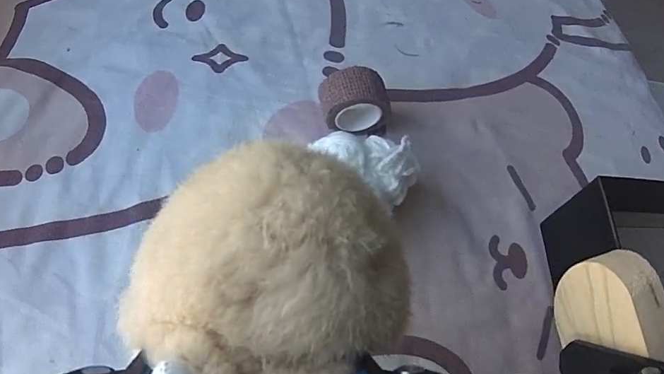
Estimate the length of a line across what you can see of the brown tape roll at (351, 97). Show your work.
Physical size ≈ 4.2 cm
Opposite edges: (321, 110), (387, 93)
Size in the image = √((387 - 321)² + (110 - 93)²) = 68 px
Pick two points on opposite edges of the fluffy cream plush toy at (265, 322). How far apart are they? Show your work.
Physical size ≈ 7.2 cm
Opposite edges: (120, 326), (407, 320)
Size in the image = √((407 - 120)² + (326 - 320)²) = 287 px
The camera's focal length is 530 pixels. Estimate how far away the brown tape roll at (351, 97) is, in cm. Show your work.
Distance from the camera = focal length × physical size / size in the image = 530 × 4.2 / 68 = 32.7 cm
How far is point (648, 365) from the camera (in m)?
0.129
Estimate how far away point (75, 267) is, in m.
0.287
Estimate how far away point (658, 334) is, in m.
0.144
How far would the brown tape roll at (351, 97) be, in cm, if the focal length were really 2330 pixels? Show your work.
Distance from the camera = focal length × physical size / size in the image = 2330 × 4.2 / 68 = 143.9 cm
